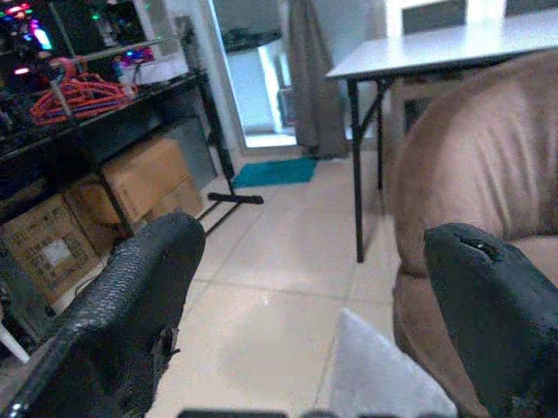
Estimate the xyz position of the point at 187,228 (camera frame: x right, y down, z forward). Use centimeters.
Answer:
(-2.5, 0.5, 9.3)

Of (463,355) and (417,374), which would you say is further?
(417,374)

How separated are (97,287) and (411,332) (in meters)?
0.693

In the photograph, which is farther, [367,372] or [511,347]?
[367,372]

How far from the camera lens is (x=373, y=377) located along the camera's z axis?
609 millimetres

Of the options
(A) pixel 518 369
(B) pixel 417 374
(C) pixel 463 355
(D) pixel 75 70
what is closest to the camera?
(A) pixel 518 369

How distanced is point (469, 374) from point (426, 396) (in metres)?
0.557

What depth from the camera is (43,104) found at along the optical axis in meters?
1.193

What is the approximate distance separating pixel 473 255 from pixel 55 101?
1438 millimetres

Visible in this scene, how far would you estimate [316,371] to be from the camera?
101.5cm

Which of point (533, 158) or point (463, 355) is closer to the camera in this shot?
point (463, 355)

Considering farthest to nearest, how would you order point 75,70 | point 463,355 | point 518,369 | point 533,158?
point 75,70 → point 533,158 → point 463,355 → point 518,369

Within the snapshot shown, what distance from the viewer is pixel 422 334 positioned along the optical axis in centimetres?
64.5

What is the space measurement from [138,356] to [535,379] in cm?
7.0

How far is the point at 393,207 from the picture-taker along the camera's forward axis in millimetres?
714

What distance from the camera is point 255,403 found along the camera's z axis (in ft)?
3.164

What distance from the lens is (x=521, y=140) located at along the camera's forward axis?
28.68 inches

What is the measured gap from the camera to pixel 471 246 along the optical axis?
8.2cm

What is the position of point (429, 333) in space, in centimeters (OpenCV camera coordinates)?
(26.3, 22.3, 63.9)

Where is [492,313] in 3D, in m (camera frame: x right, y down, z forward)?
(0.042, 0.021, 0.071)

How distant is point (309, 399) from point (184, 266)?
3.260 feet

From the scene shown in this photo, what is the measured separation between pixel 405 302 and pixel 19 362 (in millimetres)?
1343

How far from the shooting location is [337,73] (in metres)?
1.011
